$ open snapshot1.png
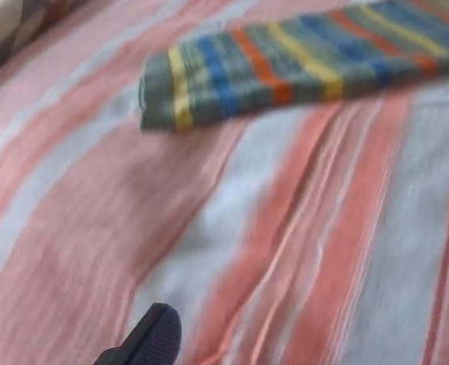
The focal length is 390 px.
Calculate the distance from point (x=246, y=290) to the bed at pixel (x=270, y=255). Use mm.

17 millimetres

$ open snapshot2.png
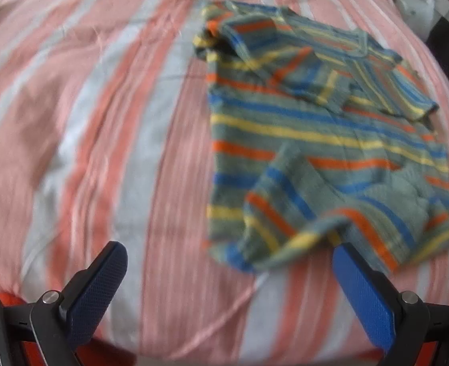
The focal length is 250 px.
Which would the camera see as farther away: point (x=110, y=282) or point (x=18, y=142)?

point (x=18, y=142)

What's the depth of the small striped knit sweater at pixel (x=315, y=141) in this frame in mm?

237 millimetres

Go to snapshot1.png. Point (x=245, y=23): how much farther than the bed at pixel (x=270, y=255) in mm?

151 millimetres

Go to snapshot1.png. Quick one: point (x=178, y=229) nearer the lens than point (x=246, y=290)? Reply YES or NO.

NO

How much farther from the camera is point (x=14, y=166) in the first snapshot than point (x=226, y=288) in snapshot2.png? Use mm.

44 millimetres

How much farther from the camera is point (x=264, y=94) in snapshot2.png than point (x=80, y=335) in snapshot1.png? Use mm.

113 millimetres

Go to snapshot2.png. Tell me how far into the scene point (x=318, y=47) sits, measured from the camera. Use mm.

346 millimetres

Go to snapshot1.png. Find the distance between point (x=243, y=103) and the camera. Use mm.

210 millimetres

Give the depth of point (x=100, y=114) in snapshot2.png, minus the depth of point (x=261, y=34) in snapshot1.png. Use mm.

-40 millimetres

